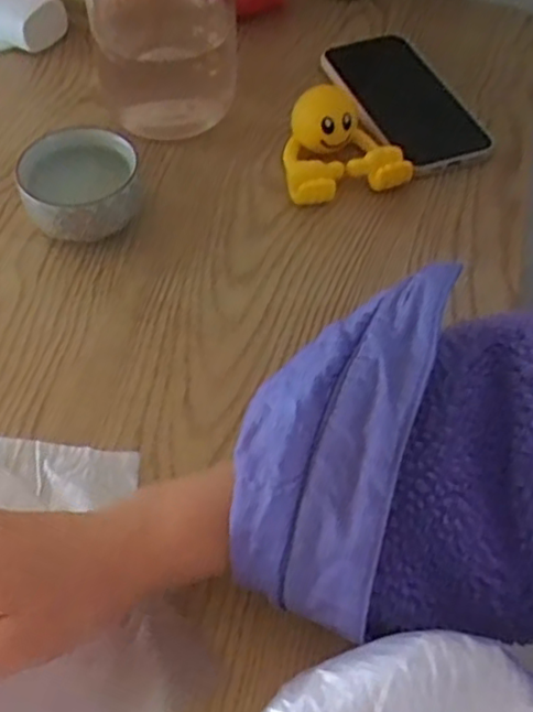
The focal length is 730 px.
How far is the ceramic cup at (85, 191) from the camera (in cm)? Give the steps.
Edges: (16, 184), (140, 184)
Real size ≈ 8.6 cm
Size in the image = 140 - 16 = 124 px
Distance from the camera = focal length · real size / size in the image = 730 · 8.6 / 124 = 50.6 cm
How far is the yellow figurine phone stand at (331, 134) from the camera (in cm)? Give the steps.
Edges: (282, 165), (413, 165)
Real size ≈ 9.7 cm
Size in the image = 413 - 282 = 131 px
Distance from the camera = focal length · real size / size in the image = 730 · 9.7 / 131 = 54.1 cm
